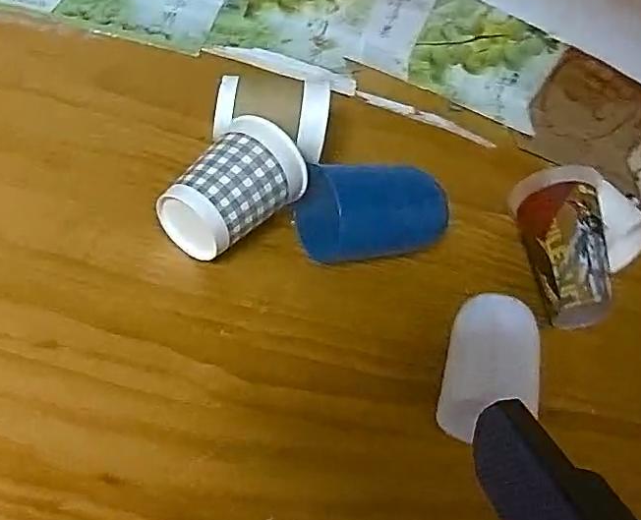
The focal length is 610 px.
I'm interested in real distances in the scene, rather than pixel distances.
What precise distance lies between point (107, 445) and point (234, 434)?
0.07 metres

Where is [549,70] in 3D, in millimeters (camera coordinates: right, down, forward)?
(262, -205, 620)

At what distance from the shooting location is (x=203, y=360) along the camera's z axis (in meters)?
0.35

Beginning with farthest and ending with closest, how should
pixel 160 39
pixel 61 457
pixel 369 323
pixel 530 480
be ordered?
pixel 160 39 → pixel 369 323 → pixel 61 457 → pixel 530 480

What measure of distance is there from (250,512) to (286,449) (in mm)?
45

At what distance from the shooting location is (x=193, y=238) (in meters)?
0.38

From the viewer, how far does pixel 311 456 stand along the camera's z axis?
342mm

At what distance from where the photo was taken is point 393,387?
15.31 inches

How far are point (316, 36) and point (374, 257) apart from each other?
290mm

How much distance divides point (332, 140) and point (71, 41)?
252mm

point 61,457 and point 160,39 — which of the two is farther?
point 160,39

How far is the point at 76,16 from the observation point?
0.51m

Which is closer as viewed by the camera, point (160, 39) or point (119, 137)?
point (119, 137)

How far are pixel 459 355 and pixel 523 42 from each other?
1.264 ft

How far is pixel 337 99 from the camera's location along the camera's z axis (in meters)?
0.55

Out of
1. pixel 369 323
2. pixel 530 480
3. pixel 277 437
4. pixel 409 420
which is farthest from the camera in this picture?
pixel 369 323

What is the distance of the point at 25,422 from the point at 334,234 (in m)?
0.23

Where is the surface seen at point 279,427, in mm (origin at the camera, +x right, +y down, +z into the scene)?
(-22, 98, 346)

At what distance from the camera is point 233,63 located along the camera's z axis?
536mm

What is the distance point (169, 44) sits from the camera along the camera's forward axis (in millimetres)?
522

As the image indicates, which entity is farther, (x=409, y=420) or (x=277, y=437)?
(x=409, y=420)

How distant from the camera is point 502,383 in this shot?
354 millimetres

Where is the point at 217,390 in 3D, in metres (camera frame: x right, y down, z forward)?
(-0.059, 0.077, 0.346)
